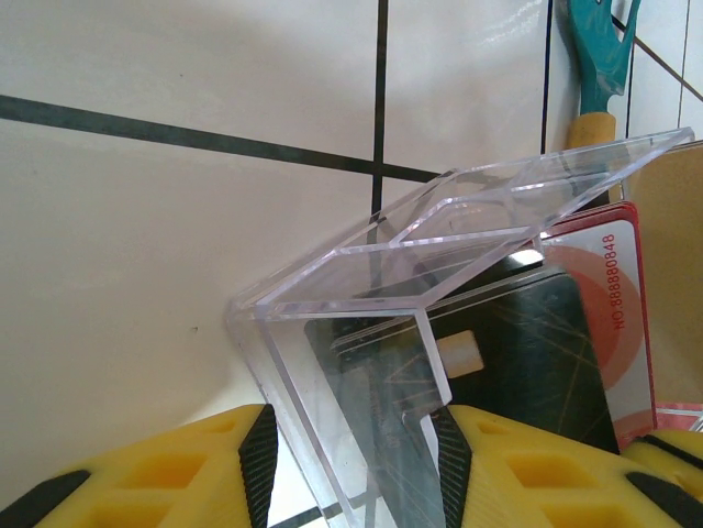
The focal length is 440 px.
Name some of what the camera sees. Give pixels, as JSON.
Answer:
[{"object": "clear tray", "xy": [363, 264]}]

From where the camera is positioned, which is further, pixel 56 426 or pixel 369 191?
pixel 369 191

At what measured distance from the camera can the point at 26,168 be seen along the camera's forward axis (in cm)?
7.7

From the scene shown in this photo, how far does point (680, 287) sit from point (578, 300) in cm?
6.3

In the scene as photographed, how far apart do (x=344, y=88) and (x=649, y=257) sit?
0.102 m

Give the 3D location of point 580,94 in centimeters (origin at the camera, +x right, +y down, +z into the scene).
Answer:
(11.3, -8.5, 21.1)

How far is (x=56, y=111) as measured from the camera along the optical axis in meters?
0.079

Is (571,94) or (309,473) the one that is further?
(571,94)

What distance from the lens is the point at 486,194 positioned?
0.383 ft

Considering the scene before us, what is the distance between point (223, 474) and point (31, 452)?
0.148ft

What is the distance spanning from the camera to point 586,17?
0.196 m

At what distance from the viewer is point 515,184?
0.390 ft

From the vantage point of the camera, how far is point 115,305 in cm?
8.8

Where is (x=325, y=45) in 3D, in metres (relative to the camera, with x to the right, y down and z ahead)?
(-0.006, -0.059, 0.116)

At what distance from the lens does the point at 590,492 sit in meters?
0.059

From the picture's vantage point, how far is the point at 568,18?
0.643 ft

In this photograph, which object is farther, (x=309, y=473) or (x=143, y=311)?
(x=309, y=473)

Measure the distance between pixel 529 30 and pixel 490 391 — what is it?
0.156m
